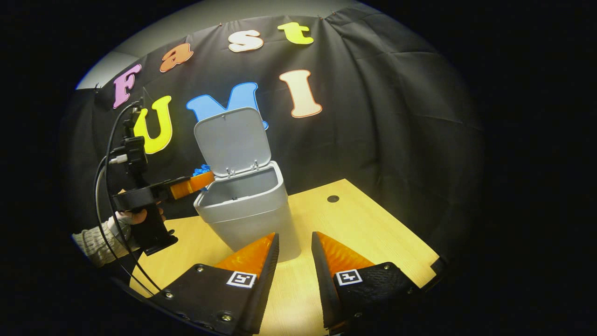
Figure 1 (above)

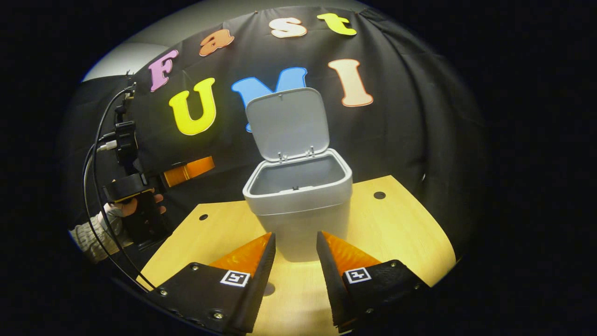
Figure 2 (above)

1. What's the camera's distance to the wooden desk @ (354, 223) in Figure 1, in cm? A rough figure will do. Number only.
49
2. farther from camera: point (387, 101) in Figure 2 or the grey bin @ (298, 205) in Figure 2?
point (387, 101) in Figure 2
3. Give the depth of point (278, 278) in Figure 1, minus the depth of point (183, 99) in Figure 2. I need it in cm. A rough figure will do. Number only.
-21
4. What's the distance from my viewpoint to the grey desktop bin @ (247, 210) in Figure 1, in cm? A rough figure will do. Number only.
28
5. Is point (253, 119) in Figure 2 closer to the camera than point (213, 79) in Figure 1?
yep
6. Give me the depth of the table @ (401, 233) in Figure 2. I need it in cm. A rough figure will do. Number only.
36
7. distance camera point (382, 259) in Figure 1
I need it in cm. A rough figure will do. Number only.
31
